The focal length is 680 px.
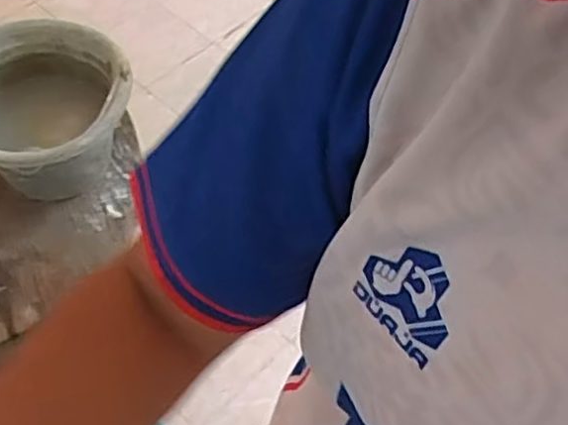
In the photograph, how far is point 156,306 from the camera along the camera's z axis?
0.406m

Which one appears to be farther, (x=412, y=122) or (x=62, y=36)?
(x=62, y=36)

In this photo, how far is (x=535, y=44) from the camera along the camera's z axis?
0.699 feet

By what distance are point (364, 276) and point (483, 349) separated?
52mm

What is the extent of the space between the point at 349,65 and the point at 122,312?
22.5 centimetres

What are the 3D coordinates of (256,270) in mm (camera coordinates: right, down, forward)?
(-15, 30, 351)

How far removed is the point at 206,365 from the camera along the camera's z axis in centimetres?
41.2

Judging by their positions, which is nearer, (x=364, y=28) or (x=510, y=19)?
(x=510, y=19)

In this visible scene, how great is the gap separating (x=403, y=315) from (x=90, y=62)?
0.791 metres

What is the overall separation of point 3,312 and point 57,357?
1.711 feet

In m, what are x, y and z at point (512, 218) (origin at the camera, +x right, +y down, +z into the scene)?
(0.073, 0.002, 0.221)

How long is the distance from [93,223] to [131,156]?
0.134 m

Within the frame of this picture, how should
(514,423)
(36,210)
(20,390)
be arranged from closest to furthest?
1. (514,423)
2. (20,390)
3. (36,210)

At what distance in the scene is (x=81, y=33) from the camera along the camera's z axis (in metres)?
0.924

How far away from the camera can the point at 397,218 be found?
9.49 inches

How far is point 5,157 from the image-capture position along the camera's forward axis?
0.794 m

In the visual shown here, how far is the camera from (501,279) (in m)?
0.227

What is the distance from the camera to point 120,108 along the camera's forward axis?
33.46 inches

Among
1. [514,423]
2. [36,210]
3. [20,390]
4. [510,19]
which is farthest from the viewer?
[36,210]

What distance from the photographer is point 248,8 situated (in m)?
2.439

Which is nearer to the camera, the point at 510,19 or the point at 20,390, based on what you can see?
the point at 510,19

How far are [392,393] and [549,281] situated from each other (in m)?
0.090

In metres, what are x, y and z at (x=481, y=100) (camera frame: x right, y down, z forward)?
(0.063, -0.036, 0.221)
